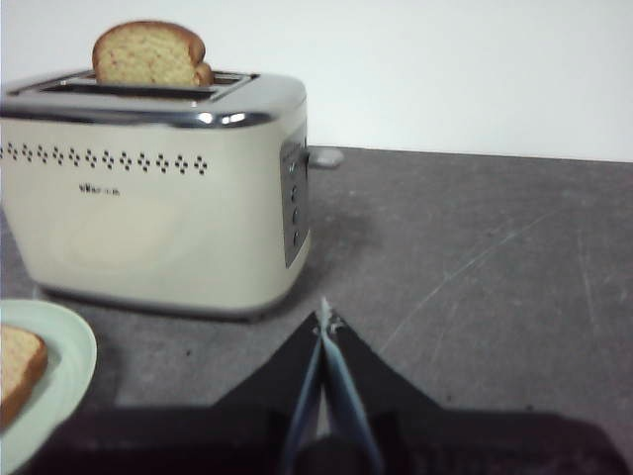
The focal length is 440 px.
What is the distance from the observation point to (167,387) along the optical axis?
1.054 ft

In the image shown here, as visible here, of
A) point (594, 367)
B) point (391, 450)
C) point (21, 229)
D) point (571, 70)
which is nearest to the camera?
point (391, 450)

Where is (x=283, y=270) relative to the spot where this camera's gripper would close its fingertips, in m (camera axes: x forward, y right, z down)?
(0.238, -0.034, 0.003)

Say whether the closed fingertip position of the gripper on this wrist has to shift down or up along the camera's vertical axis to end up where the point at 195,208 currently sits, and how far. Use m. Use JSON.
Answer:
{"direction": "up", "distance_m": 0.046}

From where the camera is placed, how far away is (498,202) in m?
0.593

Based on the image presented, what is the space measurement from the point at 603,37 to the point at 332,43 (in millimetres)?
396

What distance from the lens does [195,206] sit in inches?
12.50

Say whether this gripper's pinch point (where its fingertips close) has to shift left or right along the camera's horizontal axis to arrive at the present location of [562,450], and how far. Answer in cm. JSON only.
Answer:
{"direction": "right", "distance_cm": 2.9}

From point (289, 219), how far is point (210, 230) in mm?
67

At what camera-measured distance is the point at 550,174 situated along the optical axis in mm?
677

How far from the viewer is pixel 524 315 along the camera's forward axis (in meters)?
0.391

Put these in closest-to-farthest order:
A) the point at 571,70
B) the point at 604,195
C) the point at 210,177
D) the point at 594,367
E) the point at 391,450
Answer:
the point at 391,450
the point at 210,177
the point at 594,367
the point at 604,195
the point at 571,70

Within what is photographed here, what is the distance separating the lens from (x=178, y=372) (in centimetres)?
33.4

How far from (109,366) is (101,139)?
168 millimetres

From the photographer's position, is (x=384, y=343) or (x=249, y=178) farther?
(x=384, y=343)

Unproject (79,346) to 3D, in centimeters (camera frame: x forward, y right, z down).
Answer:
(33.7, -18.4, 8.3)

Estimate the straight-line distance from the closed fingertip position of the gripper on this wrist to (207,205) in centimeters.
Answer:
20.6

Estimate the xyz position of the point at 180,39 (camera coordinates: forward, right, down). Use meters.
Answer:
(0.366, -0.117, -0.161)

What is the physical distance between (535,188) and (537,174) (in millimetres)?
58

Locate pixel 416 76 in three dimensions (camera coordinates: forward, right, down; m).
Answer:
(0.715, 0.148, -0.255)

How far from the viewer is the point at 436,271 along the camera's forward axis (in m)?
0.452

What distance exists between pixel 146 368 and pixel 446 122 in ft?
1.967

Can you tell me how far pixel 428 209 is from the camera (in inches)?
22.68

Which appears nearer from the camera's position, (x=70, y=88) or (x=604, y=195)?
(x=70, y=88)

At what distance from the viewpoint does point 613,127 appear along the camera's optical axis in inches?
27.53

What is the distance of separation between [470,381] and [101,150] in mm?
308
